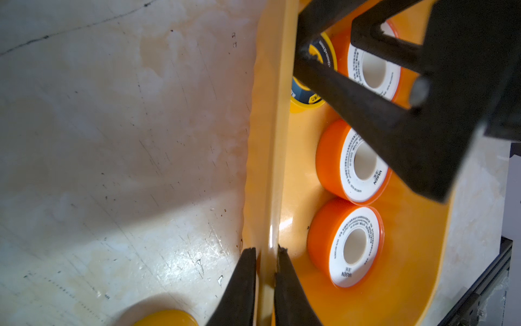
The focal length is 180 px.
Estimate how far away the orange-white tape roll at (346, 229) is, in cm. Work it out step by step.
Physical size ~ 6.3 cm
Edge pixels: (323, 272), (365, 206)
Size in the image = sqrt((365 - 323)**2 + (272 - 206)**2) = 78 px
Distance from the camera = focal length * physical size / size in the image = 180 * 6.3 / 78 = 14.5 cm
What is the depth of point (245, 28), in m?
0.122
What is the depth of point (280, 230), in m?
0.152
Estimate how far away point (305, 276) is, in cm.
16.0
